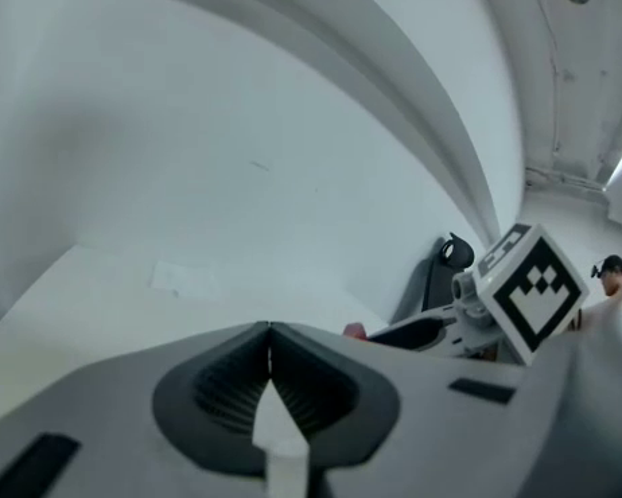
What's the camera depth reading for point (343, 185)?
Point (343, 185) is at a depth of 0.562 meters.
In three-dimensional space, how far apart are point (311, 148) and point (137, 226)?
Point (137, 226) lies at a distance from point (311, 148) of about 0.433 meters.
Work out how much farther point (137, 226) lies from the camera than point (107, 319) does.
How much farther point (137, 226) is than point (107, 319) from the camera: 0.128 meters.
how far away is point (311, 148) from the camera in this shot
Relative to the camera, point (311, 148) sits at a depth of 0.462 meters.
depth of point (361, 242)
Point (361, 242) is at a depth of 0.703 meters.
I want to know how far point (264, 89) is from the camera.
The range from the camera to point (264, 89) is 0.344 meters.
How far into the scene is point (229, 209), counting from the camera?
The camera is separated from point (229, 209) by 0.411 meters.
